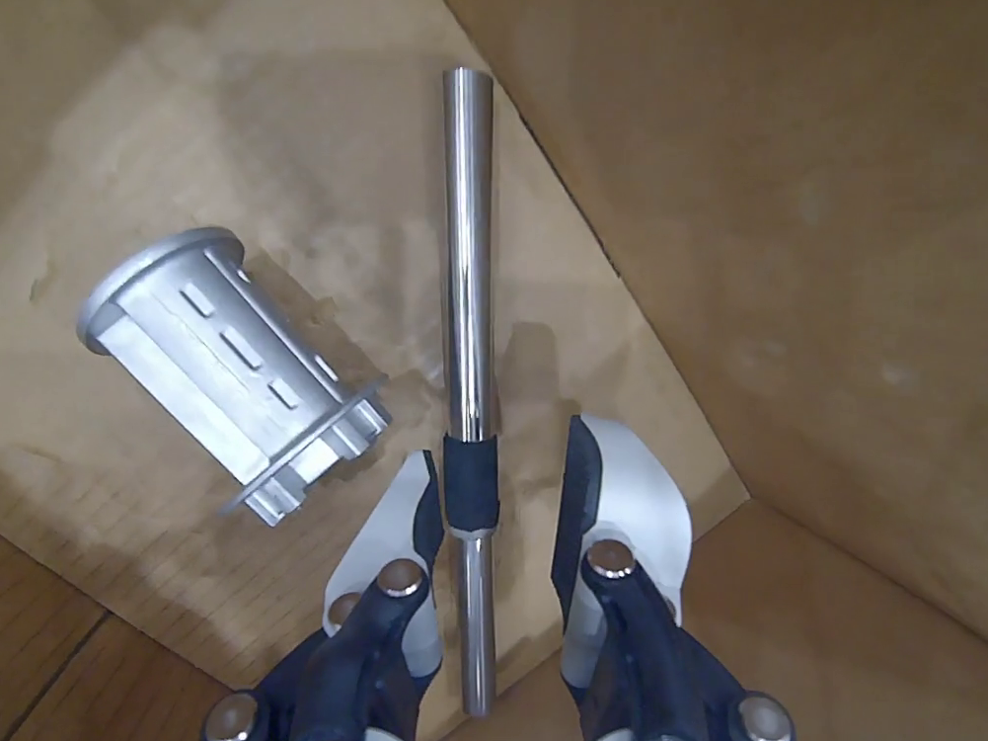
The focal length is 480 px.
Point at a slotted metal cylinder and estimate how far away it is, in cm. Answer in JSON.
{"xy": [221, 369], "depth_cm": 11.8}
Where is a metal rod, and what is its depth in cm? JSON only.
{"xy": [470, 258], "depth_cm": 14.4}
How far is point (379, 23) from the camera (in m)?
0.14
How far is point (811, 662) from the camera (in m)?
0.15
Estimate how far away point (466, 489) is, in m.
0.16
